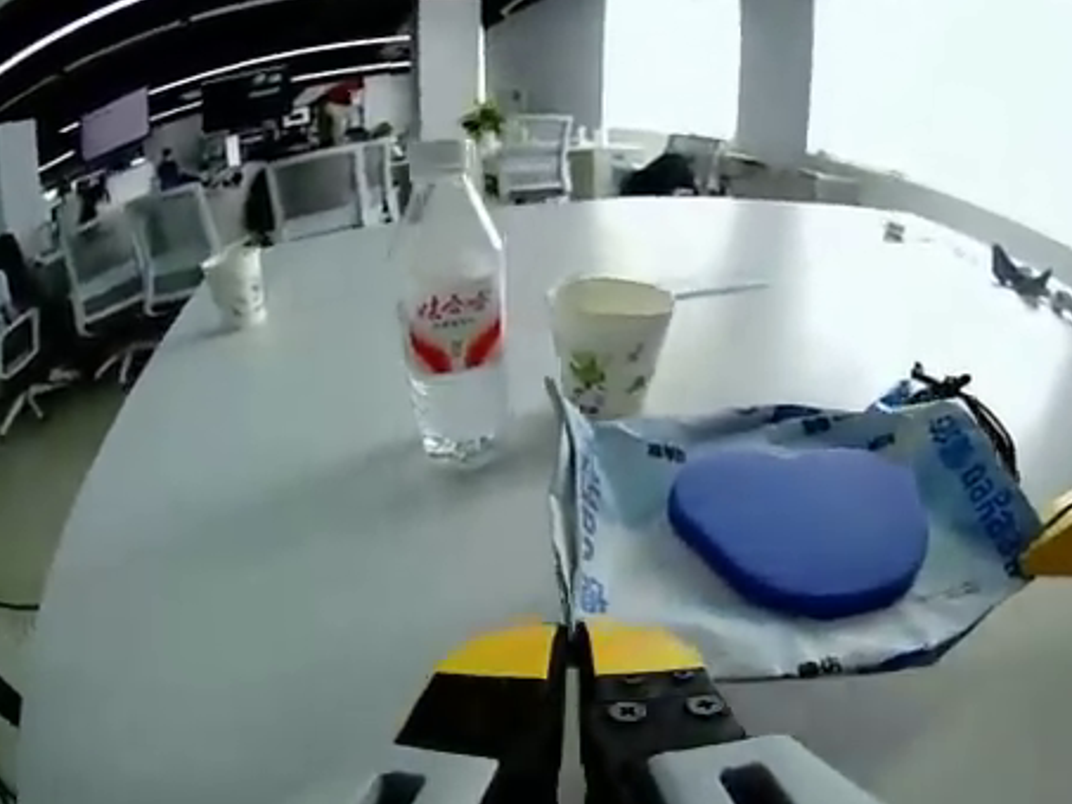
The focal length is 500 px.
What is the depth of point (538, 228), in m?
0.78
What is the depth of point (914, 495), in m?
0.16
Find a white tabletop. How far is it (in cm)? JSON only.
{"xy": [268, 561], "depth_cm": 21.7}
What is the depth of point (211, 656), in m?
0.17
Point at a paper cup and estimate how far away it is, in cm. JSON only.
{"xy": [609, 344], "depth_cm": 27.2}
